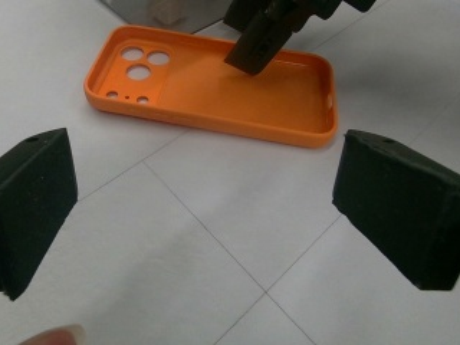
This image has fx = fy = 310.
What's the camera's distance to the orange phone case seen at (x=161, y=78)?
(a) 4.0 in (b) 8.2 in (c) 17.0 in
(b)
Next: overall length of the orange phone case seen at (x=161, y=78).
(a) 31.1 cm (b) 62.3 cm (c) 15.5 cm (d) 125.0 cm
(c)
